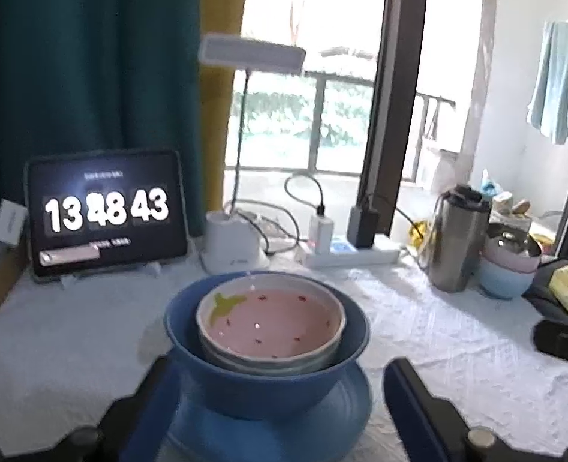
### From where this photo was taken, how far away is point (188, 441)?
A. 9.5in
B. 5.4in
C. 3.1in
A

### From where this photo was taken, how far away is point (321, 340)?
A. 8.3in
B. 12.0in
B

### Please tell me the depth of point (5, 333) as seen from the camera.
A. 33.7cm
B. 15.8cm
A

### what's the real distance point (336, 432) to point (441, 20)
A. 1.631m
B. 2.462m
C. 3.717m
B

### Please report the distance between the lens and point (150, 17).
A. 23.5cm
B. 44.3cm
B

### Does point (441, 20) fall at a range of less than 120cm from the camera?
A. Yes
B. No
B

